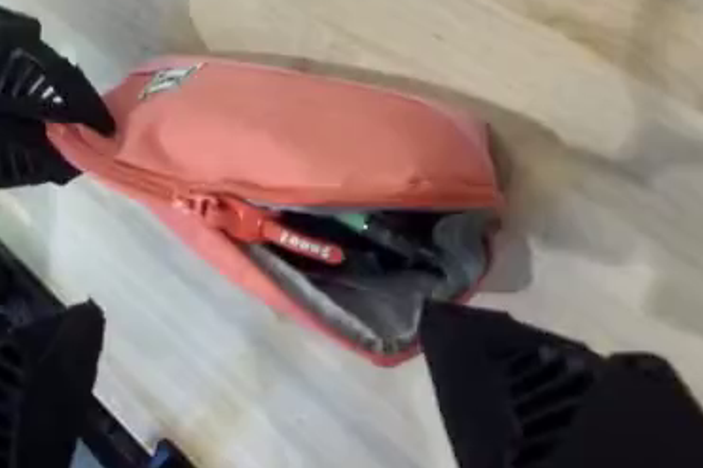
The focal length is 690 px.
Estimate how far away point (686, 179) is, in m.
0.245
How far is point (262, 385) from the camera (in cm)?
45.4
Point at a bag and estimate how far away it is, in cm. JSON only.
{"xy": [315, 177], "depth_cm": 25.2}
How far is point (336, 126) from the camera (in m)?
0.262
